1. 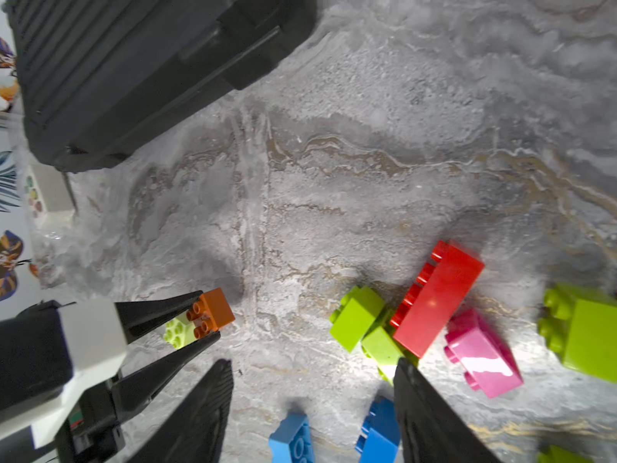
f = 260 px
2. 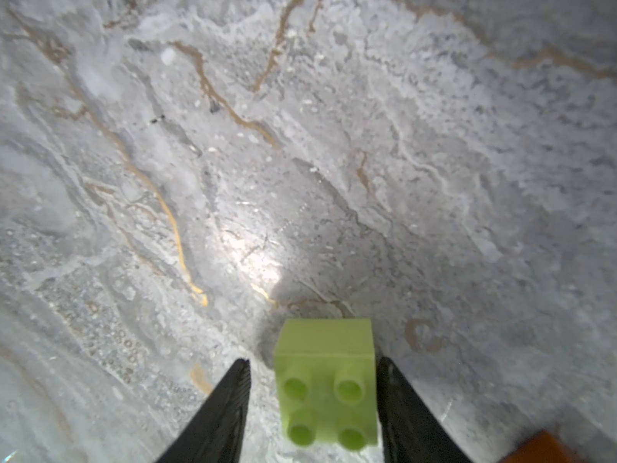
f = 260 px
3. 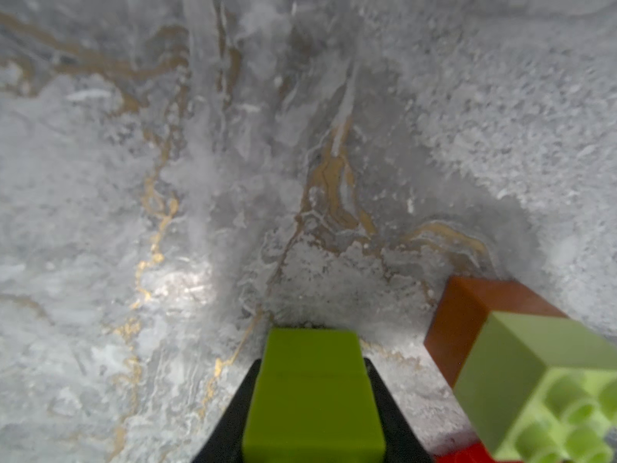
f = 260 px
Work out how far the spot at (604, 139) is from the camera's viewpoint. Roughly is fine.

8 cm

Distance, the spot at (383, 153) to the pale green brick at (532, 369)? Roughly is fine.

6 cm

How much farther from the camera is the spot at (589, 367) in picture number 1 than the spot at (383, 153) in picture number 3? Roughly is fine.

4 cm

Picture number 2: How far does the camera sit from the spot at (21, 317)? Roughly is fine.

12 cm

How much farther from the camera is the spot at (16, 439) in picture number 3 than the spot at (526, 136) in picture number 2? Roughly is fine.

3 cm

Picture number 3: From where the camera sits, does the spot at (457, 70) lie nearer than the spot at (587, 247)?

yes

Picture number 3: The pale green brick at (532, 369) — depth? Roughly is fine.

6 cm

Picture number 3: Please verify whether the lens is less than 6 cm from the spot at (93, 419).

no

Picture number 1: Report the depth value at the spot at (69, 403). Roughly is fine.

13 cm

